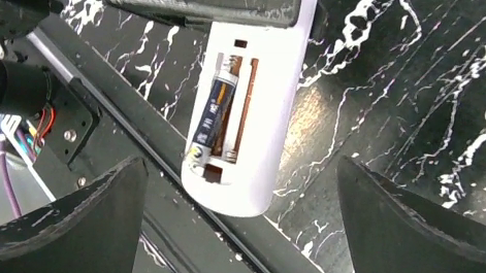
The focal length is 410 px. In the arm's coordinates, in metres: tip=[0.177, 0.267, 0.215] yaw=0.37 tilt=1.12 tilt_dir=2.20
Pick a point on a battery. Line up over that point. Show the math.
Battery: at (224, 84)
Going straight down, the gripper lands at: (265, 170)
Error right in the picture ~ -0.015 m
Error up in the picture ~ 0.036 m
Picture right, in the arm's axes = (cos(yaw), sin(yaw)) = (cos(0.37), sin(0.37)) = (0.932, 0.362)
Picture up, in the arm's axes = (-sin(yaw), cos(yaw)) = (-0.362, 0.932)
Move = error right * picture right + error up * picture up = -0.015 * (0.932, 0.362) + 0.036 * (-0.362, 0.932) = (-0.027, 0.028) m
Target = tip + move = (0.177, 0.267) + (-0.027, 0.028) = (0.150, 0.295) m
Length of the move = sqrt((-0.027)**2 + 0.028**2) = 0.039 m
Already lined up (within 0.02 m)? 0.039 >= 0.02, so no
